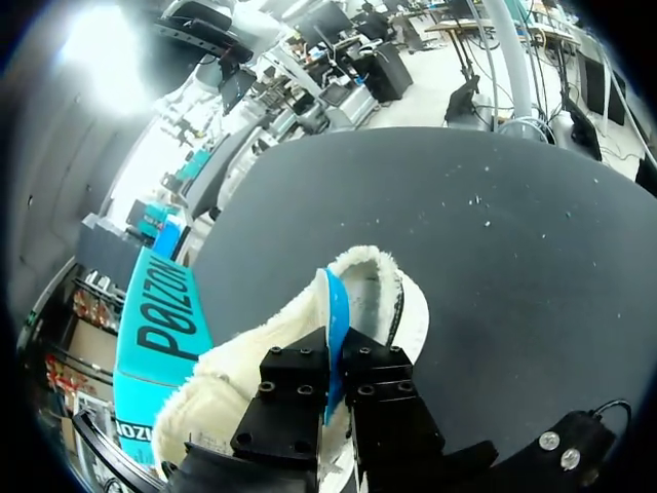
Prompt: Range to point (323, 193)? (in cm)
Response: 27.2 cm

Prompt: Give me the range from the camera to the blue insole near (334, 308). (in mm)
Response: 105 mm

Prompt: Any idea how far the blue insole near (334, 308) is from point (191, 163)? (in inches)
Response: 109.7 in

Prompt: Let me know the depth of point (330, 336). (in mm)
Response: 96 mm

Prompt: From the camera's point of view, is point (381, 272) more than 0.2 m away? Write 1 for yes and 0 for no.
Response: 0

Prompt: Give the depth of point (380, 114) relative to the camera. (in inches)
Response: 64.8 in

